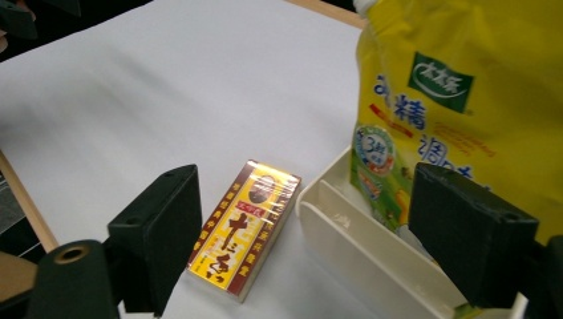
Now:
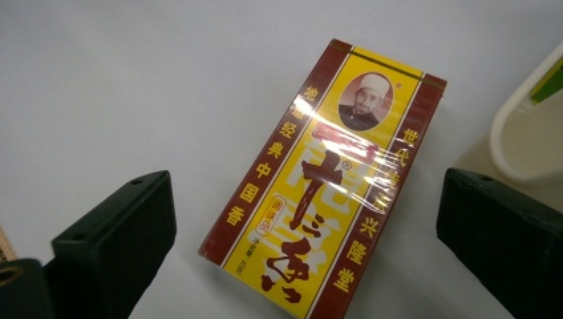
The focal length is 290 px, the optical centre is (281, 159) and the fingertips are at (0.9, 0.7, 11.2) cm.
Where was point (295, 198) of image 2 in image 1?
[224, 236]
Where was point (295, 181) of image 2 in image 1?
[225, 228]
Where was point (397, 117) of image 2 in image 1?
[276, 195]
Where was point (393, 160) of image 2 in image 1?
[273, 215]
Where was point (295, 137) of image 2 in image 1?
[227, 208]
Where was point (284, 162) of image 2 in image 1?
[221, 220]
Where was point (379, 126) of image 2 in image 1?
[267, 200]
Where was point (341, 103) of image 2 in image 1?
[250, 190]
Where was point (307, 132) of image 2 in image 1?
[233, 205]
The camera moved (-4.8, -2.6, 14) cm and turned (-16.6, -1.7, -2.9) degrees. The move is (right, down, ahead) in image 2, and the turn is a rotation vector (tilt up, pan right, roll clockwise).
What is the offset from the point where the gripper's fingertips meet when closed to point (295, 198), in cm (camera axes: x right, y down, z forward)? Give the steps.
Match in image 1: (224, 236)
Lens distortion: small
Without the rotation = (224, 236) rotated by (16.6, 1.7, 2.9) degrees = (233, 147)
Disparity in x = 233 - 295 = -62 px
Pixels from centre = 233 - 281 = -48 px
Depth = (focal length * move right - pixels from centre * move ahead) / disparity = (290 * (-4.8) - (-48) * 14) / (-62) = (-1392 - (-672)) / (-62) = -720 / (-62) = 11.6 cm
Right of the camera = (x - centre x) * depth / focal length = (295 - 281) * 11.6 / 290 = 0.6 cm
Down from the camera = (y - centre y) * depth / focal length = (198 - 159) * 11.6 / 290 = 1.6 cm
From the fingertips = (right, down, depth) - fingertips = (0.6, 1.6, 11.6) - (0.9, 0.7, 11.2) = (-0.3, 0.9, 0.4) cm
Is that point where the fingertips would close? yes
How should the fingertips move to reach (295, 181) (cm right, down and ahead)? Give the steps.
Match in image 1: (225, 228)
Lens distortion: small
Without the rotation = (225, 228) rotated by (16.6, 1.7, 2.9) degrees = (234, 140)
Disparity in x = 234 - 295 = -61 px
Pixels from centre = 234 - 281 = -47 px
Depth = (focal length * move right - pixels from centre * move ahead) / disparity = (290 * (-4.8) - (-47) * 14) / (-61) = (-1392 - (-658)) / (-61) = -734 / (-61) = 12.0 cm
Right of the camera = (x - centre x) * depth / focal length = (295 - 281) * 12.0 / 290 = 0.6 cm
Down from the camera = (y - centre y) * depth / focal length = (181 - 159) * 12.0 / 290 = 0.9 cm
From the fingertips = (right, down, depth) - fingertips = (0.6, 0.9, 12.0) - (0.9, 0.7, 11.2) = (-0.3, 0.2, 0.8) cm
Is that point where the fingertips would close? maybe
